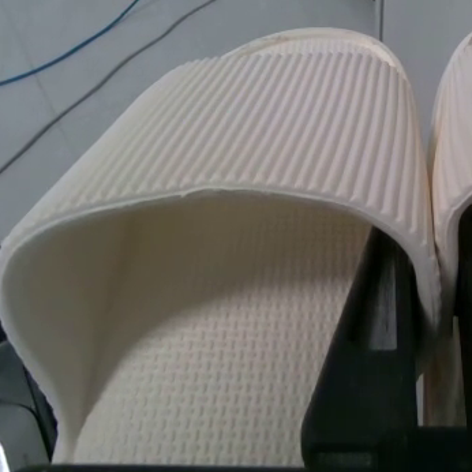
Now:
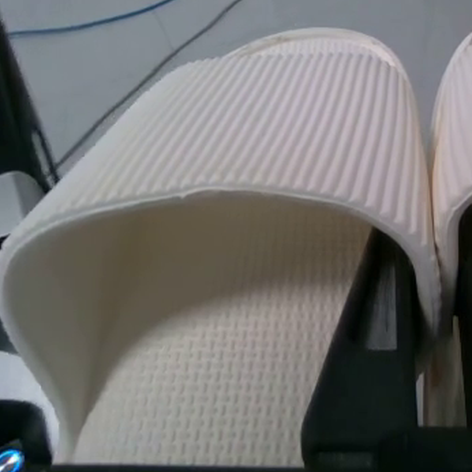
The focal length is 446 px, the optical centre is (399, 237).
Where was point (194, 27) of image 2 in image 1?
[79, 87]
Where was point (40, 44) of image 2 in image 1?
out of view
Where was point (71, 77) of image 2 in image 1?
out of view
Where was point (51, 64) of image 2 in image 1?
out of view
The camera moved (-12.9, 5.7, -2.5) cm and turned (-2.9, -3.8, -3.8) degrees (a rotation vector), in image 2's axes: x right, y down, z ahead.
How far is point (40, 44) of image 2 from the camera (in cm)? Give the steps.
Match in image 1: out of view, so can't triangulate
Estimated depth ~ 90.8 cm
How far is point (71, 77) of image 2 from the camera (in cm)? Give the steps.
Match in image 1: out of view, so can't triangulate
Estimated depth ~ 87.5 cm
